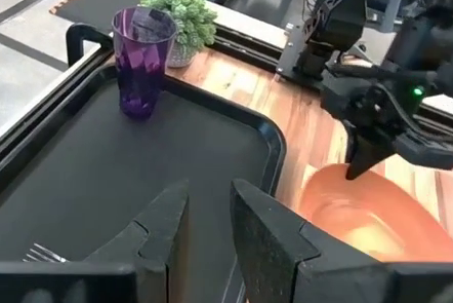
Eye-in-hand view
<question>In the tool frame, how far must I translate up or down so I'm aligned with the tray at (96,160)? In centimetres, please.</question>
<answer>Down 14.5 centimeters.</answer>
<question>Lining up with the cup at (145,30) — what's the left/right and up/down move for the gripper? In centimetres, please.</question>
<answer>Left 6.9 centimeters / up 3.6 centimeters.</answer>
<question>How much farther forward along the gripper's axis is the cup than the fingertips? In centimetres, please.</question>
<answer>43.6 centimeters.</answer>
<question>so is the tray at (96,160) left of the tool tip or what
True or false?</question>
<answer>True.</answer>
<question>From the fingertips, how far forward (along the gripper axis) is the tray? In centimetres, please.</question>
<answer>35.4 centimeters.</answer>
